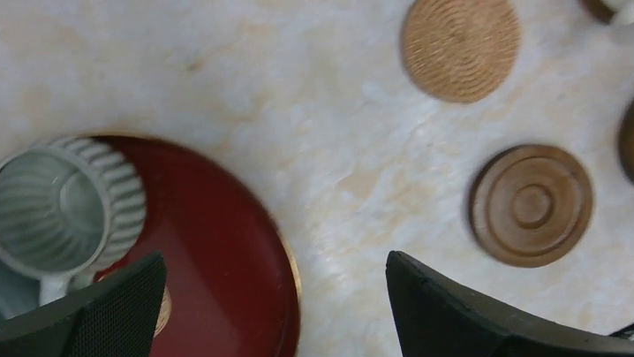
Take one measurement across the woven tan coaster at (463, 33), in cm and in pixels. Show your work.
Physical size ≈ 10.0 cm
Edge pixels: (403, 51), (517, 51)
Size in pixels = 517 - 403 = 114 px
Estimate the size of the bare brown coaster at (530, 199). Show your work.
Physical size ≈ 10.8 cm
Edge pixels: (531, 145), (531, 267)
Size in pixels = 267 - 145 = 122 px
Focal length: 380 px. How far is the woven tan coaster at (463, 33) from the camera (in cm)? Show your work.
Depth = focal length * physical size / size in pixels = 380 * 10.0 / 114 = 33.3 cm
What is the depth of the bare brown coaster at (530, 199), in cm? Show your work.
Depth = focal length * physical size / size in pixels = 380 * 10.8 / 122 = 33.6 cm
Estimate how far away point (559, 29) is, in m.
0.322
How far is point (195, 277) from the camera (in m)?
0.336
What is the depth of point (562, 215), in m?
0.337
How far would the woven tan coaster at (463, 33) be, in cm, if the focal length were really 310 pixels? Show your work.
Depth = focal length * physical size / size in pixels = 310 * 10.0 / 114 = 27.2 cm
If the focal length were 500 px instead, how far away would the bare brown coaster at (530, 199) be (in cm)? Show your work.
Depth = focal length * physical size / size in pixels = 500 * 10.8 / 122 = 44.3 cm
